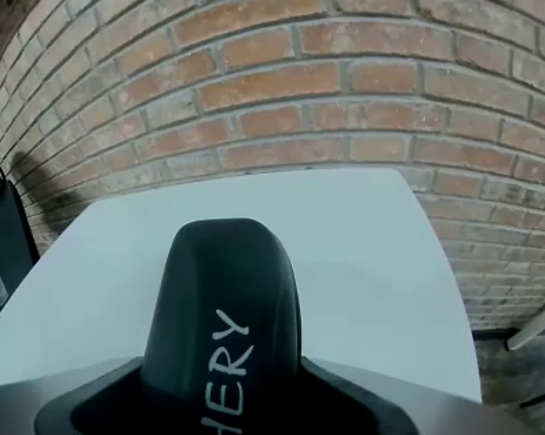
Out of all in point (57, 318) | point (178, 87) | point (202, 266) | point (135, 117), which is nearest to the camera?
point (202, 266)

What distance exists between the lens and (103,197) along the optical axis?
0.51 metres

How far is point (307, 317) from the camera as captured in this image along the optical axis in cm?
20.0

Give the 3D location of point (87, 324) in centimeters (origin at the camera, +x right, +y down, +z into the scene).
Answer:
(-26.2, 14.8, 19.6)

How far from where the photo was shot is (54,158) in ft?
1.39

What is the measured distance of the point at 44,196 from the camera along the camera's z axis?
1.705 ft

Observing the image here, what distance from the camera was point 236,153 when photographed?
409 mm

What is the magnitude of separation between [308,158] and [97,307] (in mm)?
445

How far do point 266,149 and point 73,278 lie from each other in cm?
44.9

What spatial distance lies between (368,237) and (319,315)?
124 mm

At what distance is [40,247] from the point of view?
2.583 feet

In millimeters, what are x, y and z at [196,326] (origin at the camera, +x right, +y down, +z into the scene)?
(-32, 47, 78)

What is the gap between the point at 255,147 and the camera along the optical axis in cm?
40.0

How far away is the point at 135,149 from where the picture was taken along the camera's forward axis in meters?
0.41

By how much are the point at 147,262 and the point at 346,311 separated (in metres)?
0.29

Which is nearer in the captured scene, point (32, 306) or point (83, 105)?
point (32, 306)

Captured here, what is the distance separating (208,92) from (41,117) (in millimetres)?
498

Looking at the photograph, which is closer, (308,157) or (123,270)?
(123,270)

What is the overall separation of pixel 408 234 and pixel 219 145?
0.35 metres

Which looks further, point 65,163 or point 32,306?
point 65,163

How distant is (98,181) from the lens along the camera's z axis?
18.55 inches

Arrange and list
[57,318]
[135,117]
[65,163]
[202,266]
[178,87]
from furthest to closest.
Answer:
[65,163], [135,117], [178,87], [57,318], [202,266]

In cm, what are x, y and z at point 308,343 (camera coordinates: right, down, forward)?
(4.0, 11.7, 17.9)
